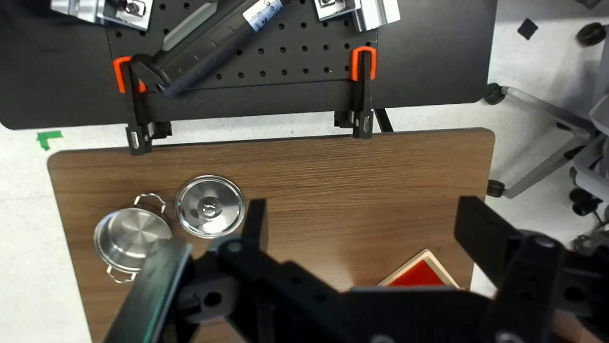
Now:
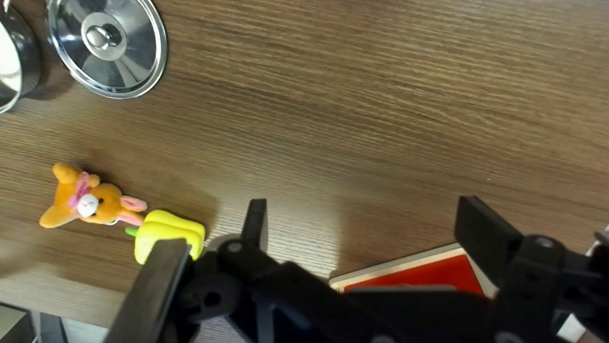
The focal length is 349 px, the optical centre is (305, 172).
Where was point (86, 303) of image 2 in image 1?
out of view
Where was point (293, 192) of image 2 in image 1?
[329, 262]
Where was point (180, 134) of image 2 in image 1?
hidden
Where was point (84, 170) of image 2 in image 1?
hidden
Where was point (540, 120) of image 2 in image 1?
[437, 190]
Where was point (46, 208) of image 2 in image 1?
hidden
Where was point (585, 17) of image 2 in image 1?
[438, 146]
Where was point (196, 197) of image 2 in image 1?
hidden
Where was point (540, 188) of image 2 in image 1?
[450, 220]
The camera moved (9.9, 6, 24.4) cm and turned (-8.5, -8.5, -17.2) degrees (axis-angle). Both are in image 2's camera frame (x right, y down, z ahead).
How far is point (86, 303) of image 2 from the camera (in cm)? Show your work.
In image 1: out of view, so can't triangulate
Estimated depth ≈ 43.2 cm
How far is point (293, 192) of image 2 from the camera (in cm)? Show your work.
In image 1: (329, 262)
Lens distortion: small
Without the rotation = (329, 262) rotated by (8.5, 8.5, 17.2) degrees = (360, 221)
Parallax in x = 360 - 293 = 67 px
Pixels from centre = 360 - 305 = 55 px
Depth = (focal length * move right - pixels from centre * move ahead) / parallax = (349 * 9.9 - 55 * 24.4) / 67 = (3455.1 - 1342) / 67 = 2113.1 / 67 = 31.5 cm
